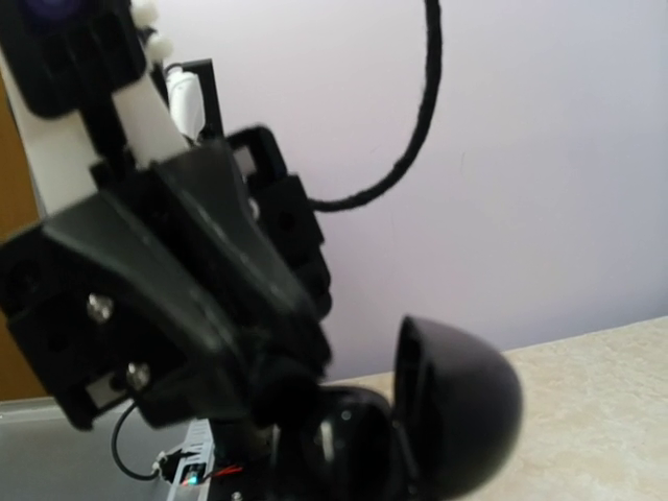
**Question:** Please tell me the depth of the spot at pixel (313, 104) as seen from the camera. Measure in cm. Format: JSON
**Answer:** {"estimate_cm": 74.0}

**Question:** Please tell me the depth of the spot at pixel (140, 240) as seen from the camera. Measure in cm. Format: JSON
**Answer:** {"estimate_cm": 11.4}

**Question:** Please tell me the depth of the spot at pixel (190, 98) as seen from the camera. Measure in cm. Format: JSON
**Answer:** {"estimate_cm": 44.3}

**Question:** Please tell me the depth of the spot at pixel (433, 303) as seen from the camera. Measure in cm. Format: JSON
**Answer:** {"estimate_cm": 82.7}

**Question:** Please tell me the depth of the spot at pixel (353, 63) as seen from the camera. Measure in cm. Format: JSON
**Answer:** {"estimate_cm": 72.9}

